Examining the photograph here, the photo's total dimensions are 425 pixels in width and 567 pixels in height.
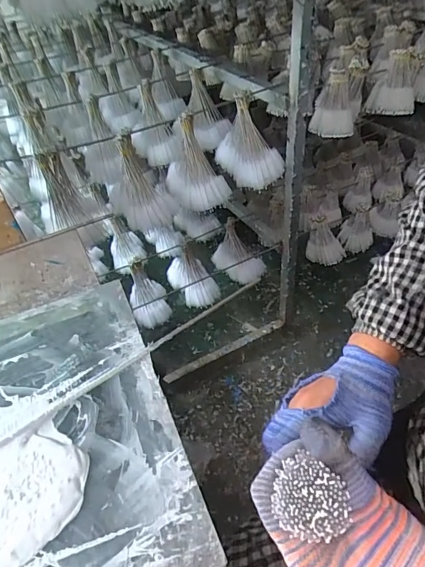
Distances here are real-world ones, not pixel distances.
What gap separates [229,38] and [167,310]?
0.850 m

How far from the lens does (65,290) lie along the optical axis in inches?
21.15

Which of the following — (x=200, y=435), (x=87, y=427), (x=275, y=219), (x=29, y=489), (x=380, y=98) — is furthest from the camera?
(x=275, y=219)

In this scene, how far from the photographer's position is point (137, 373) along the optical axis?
42.8 cm

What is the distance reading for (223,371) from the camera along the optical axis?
3.984 ft

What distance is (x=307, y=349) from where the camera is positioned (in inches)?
49.56

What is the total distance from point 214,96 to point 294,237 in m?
0.553

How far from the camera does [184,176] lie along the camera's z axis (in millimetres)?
911

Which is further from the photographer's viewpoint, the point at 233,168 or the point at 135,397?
the point at 233,168

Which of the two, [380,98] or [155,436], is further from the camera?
[380,98]

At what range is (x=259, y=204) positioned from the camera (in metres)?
1.286

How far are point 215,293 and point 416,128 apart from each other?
159.0 cm

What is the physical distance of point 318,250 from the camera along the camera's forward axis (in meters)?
1.164

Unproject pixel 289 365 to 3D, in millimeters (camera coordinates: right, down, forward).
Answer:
(232, 245, 1228)

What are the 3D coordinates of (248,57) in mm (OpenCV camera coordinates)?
(94, -594, 1079)

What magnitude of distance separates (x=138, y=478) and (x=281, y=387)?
0.873 metres

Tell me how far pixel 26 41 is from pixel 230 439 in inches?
53.26

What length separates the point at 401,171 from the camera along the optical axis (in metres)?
1.330

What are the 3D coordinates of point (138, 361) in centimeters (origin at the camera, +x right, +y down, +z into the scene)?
(-7.9, 8.3, 43.7)

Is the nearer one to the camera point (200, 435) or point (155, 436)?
point (155, 436)

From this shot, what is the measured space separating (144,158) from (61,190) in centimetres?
35.3

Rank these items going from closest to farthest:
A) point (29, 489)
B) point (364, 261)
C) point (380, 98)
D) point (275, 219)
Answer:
point (29, 489), point (380, 98), point (275, 219), point (364, 261)

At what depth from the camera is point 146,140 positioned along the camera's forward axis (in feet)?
3.391
